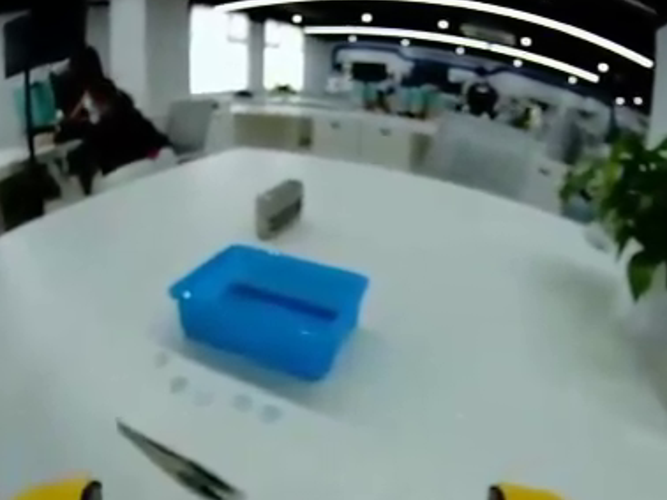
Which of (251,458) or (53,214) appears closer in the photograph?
(251,458)

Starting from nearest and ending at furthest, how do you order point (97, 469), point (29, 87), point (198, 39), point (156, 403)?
point (97, 469) < point (156, 403) < point (29, 87) < point (198, 39)

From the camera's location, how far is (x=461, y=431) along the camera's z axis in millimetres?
277

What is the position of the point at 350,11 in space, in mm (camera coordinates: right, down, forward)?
(362, -3687, 4882)

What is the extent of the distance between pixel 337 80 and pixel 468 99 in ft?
6.06

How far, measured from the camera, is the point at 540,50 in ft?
14.10

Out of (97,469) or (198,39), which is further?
(198,39)

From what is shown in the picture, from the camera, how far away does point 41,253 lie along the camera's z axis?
1.613ft

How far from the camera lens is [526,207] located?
3.179ft

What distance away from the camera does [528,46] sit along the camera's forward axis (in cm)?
434.5

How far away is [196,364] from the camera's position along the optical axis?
12.57 inches

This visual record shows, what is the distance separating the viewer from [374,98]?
4847mm

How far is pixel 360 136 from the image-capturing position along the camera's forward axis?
263.7 cm

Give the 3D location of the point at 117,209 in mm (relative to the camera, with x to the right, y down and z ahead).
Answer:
(-445, -98, 681)

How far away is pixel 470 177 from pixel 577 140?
92.86 inches

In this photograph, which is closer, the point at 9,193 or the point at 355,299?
the point at 355,299

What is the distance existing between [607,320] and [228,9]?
5432 millimetres

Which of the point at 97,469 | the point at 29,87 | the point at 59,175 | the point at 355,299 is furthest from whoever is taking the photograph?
the point at 59,175

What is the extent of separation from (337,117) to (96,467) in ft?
8.89

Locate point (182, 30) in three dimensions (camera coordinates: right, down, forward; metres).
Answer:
(-1.428, -2.298, 3.095)

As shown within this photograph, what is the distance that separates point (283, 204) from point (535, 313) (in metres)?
0.42

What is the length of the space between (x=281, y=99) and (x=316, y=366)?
4.69 m

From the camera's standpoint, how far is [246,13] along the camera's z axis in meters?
4.60
